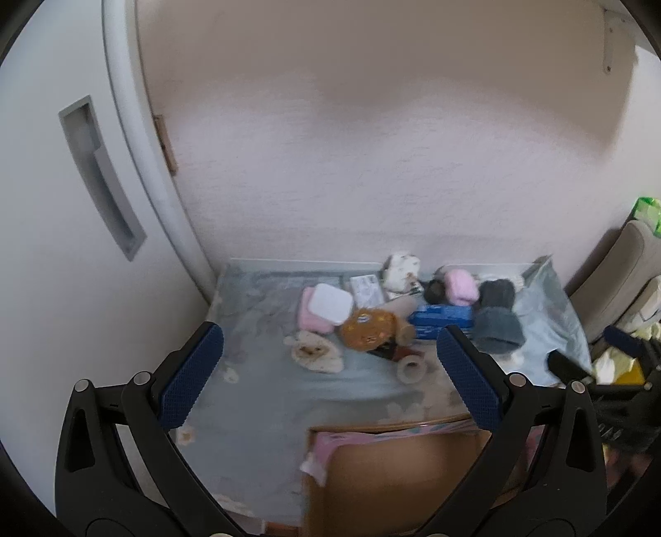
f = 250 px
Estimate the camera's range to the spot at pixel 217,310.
In camera coordinates, the spot at pixel 217,310 has a depth of 15.4 inches.

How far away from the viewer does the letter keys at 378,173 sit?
This photo doesn't show any letter keys.

